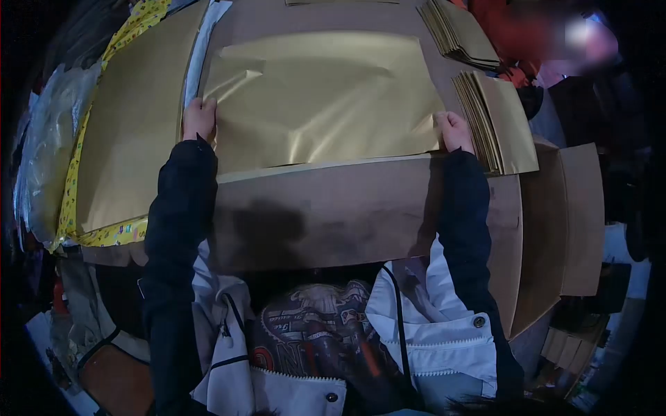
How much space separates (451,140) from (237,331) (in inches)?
17.20

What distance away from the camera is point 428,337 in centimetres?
17.6

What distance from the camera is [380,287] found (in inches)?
10.99

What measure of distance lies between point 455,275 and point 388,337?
0.149 m

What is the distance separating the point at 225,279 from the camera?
35.4cm

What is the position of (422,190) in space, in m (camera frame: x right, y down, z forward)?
(0.172, -0.034, 0.382)

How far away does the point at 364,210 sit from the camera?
376mm

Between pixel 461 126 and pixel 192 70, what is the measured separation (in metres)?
0.577

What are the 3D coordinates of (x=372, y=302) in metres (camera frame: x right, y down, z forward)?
(0.049, 0.117, 0.244)

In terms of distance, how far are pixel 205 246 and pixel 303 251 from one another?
17.0 cm

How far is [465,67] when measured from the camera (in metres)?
0.384

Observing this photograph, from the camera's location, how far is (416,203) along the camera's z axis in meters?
0.383

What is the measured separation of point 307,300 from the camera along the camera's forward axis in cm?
27.0

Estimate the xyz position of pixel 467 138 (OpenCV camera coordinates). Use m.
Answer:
(0.245, -0.127, 0.315)

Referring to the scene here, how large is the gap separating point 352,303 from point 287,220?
0.614 ft

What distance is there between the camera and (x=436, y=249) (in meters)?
0.319

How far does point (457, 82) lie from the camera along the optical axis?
38.6cm

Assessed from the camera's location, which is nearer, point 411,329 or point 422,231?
point 411,329

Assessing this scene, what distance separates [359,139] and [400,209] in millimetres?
150
